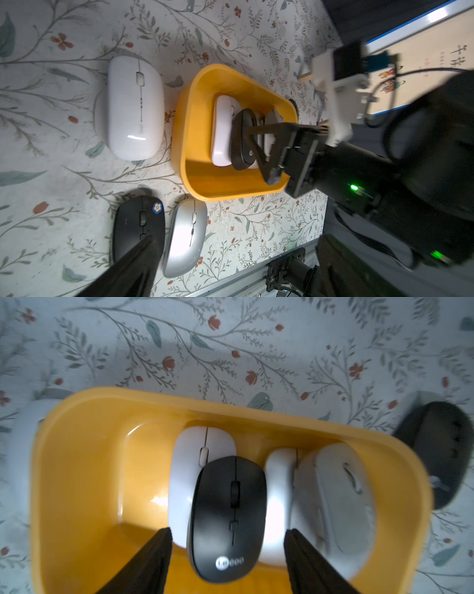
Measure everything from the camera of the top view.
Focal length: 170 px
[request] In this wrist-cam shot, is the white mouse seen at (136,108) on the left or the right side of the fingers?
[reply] Left.
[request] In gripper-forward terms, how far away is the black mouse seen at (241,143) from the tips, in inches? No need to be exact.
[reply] About 7 inches.
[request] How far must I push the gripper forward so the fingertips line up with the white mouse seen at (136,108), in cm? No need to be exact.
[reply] About 12 centimeters.
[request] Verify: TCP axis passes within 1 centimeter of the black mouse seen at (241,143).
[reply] No.
